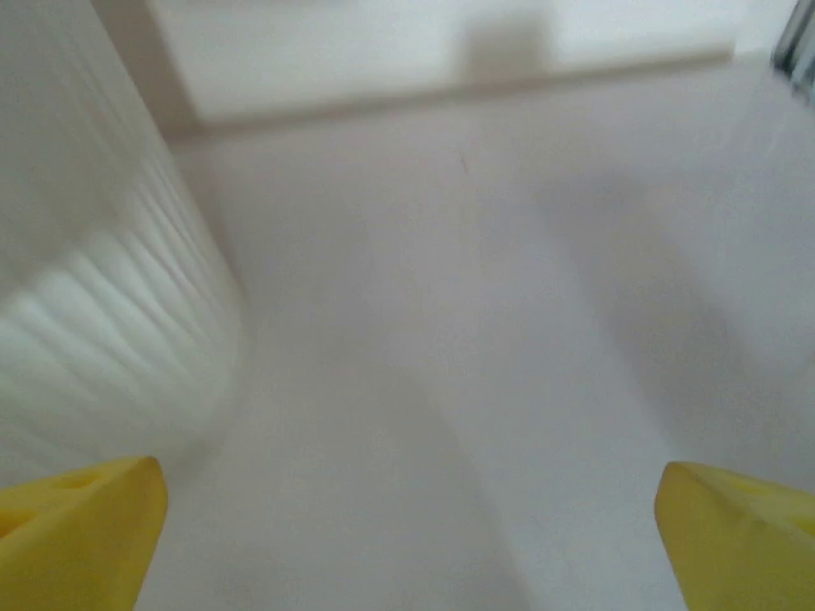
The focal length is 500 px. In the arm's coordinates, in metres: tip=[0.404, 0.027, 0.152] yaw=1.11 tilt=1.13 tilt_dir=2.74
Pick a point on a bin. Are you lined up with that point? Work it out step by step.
Bin: at (102, 280)
Where the gripper would land, going straight down: (451, 592)
Offset right in the picture ≈ -0.108 m
Offset up in the picture ≈ 0.077 m
Picture right, in the arm's axes = (cos(yaw), sin(yaw)) = (cos(1.11), sin(1.11)) = (0.445, 0.896)
Picture up, in the arm's axes = (-sin(yaw), cos(yaw)) = (-0.896, 0.445)
Move = offset right × picture right + offset up × picture up = -0.108 × (0.445, 0.896) + 0.077 × (-0.896, 0.445) = (-0.117, -0.063) m
Goal = tip + move = (0.404, 0.027) + (-0.117, -0.063) = (0.287, -0.036) m
Length of the move = √((-0.117)² + (-0.063)²) = 0.133 m
Lined up (within 0.02 m)? 0.133 ≥ 0.02, so no
